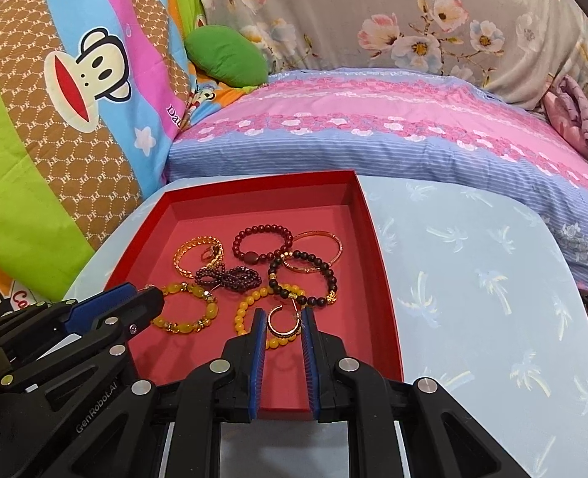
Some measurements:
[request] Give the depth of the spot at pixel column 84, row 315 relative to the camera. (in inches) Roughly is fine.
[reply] Roughly 4 inches
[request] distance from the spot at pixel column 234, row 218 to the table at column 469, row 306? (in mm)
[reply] Roughly 277 millimetres
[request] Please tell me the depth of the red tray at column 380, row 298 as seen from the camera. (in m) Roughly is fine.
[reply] Roughly 0.17 metres
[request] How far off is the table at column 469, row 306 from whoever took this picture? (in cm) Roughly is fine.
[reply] Roughly 18 centimetres
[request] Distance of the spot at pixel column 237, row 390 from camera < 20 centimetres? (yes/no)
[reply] Yes
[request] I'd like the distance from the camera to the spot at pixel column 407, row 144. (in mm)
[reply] Roughly 357 millimetres
